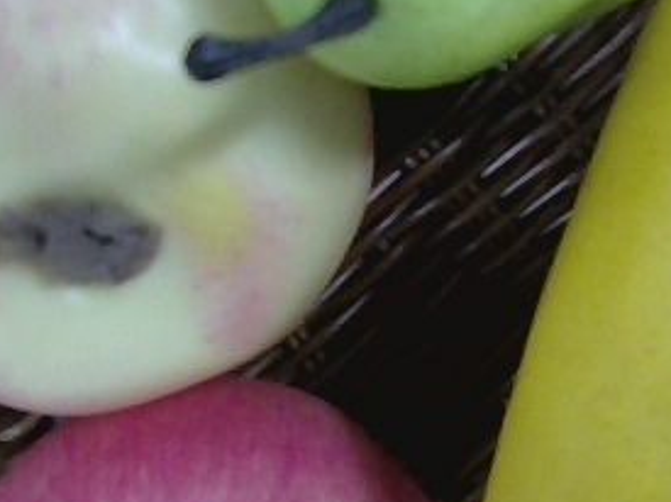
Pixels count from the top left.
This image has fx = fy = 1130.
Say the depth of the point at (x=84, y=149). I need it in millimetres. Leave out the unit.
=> 148
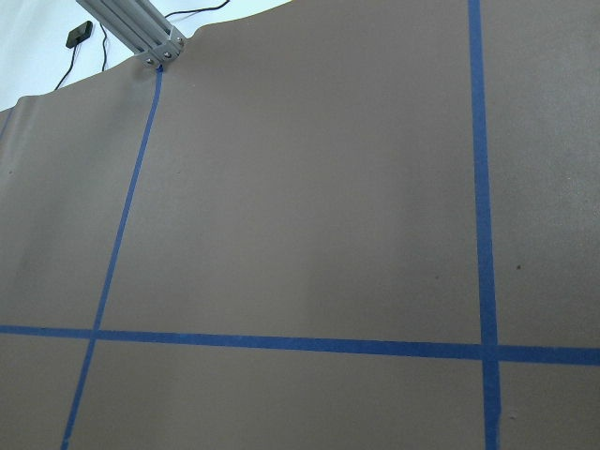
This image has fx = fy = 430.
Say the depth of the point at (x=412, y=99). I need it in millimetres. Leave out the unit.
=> 387
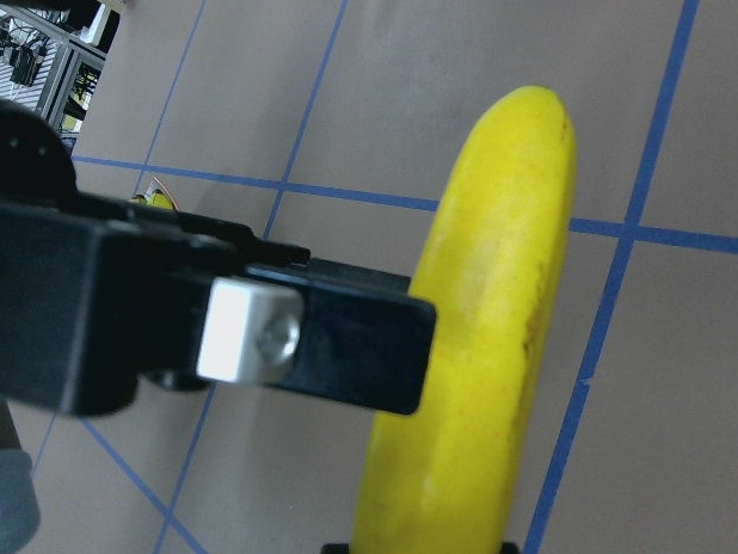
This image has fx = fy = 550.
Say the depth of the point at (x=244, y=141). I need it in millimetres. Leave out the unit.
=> 736
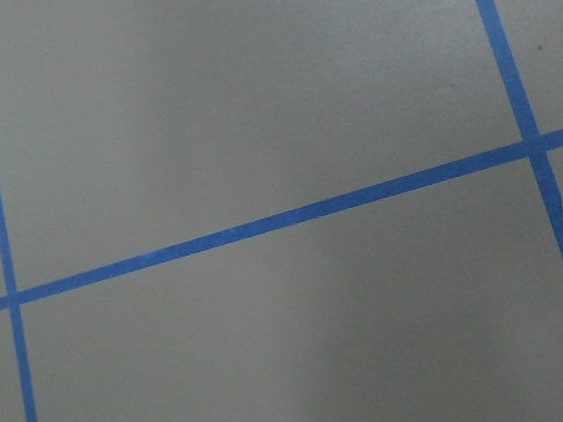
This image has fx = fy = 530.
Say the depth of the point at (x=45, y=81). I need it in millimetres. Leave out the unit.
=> 428
